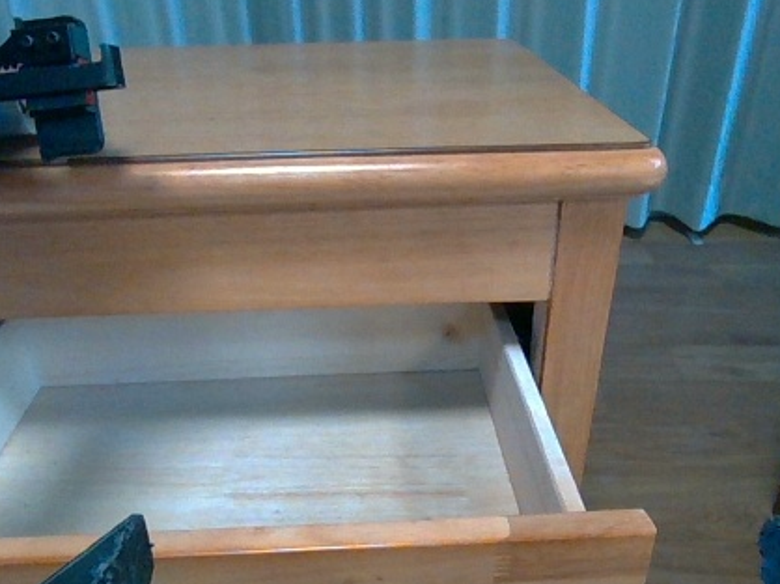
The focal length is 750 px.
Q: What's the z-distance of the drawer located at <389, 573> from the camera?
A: 11.1 inches
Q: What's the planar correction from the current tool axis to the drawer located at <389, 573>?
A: left by 0.3 inches / down by 5.5 inches
